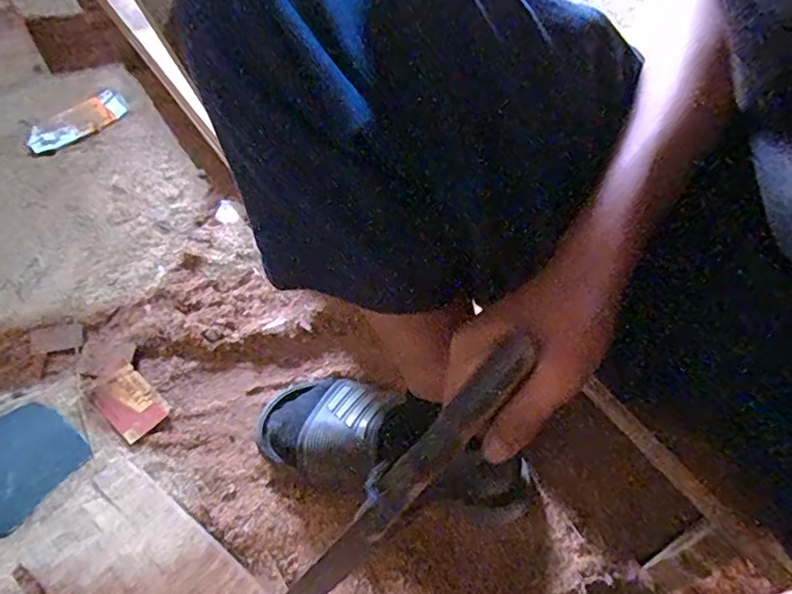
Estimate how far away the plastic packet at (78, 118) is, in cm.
83.2
